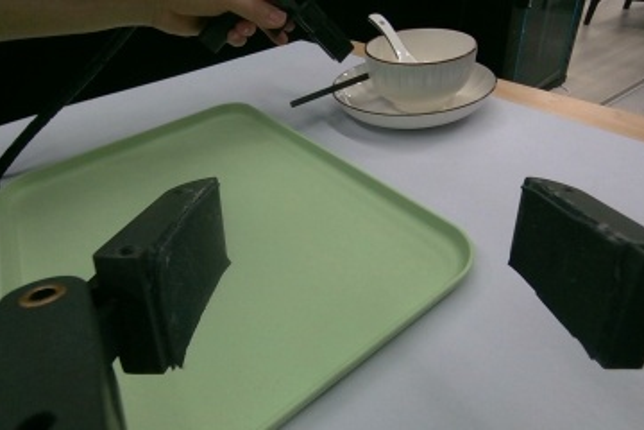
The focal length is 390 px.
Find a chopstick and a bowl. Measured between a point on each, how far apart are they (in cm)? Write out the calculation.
Chopstick: pixel (308, 99), depth ≈ 44.3 cm
Bowl: pixel (421, 85), depth ≈ 36.9 cm
Gap across the image ≈ 11.5 cm
Depth gap = 44.3 - 36.9 = 7.4 cm
Straight-line distance = √(gap across the image² + depth gap²) = √(11.5² + 7.4²) = 13.7 cm
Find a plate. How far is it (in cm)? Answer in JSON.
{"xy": [387, 119], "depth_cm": 37.9}
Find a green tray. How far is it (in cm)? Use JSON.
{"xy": [347, 257], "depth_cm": 26.6}
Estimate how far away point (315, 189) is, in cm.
33.3
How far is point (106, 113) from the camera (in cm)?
53.7
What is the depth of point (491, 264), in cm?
25.0
